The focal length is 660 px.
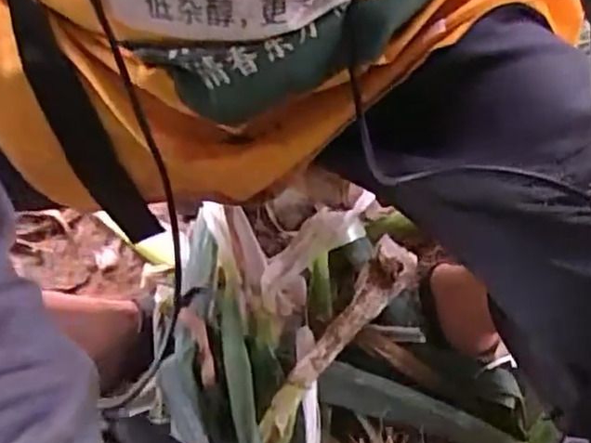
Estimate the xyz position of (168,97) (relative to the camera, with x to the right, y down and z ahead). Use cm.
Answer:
(-7.8, -8.0, 45.6)

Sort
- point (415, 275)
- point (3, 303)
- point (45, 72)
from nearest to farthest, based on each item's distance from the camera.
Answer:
point (3, 303) < point (45, 72) < point (415, 275)

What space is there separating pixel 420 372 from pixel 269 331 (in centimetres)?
17.5

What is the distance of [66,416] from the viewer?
28.1 centimetres

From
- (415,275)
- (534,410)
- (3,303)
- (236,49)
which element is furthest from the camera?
(415,275)

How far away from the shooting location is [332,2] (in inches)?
16.08

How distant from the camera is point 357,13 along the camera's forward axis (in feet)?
1.350

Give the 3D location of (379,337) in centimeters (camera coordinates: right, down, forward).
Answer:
(9.8, 13.2, 74.0)

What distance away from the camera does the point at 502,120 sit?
0.403 m

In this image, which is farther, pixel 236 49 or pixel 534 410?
pixel 534 410

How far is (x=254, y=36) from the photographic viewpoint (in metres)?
0.408

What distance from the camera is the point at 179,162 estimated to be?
0.480 m

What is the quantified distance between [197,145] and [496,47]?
0.698ft

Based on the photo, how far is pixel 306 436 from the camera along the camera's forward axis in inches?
26.66

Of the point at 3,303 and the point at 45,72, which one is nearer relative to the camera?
the point at 3,303

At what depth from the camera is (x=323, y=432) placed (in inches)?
27.34

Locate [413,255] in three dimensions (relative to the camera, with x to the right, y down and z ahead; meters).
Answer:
(0.141, 0.040, 0.761)

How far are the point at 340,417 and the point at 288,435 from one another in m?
0.064

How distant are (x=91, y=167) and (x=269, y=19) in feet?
0.657

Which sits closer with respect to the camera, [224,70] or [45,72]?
[224,70]

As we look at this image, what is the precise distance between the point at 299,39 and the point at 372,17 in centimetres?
4.9

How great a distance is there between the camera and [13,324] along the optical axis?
294 millimetres

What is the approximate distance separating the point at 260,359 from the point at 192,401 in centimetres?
8.0
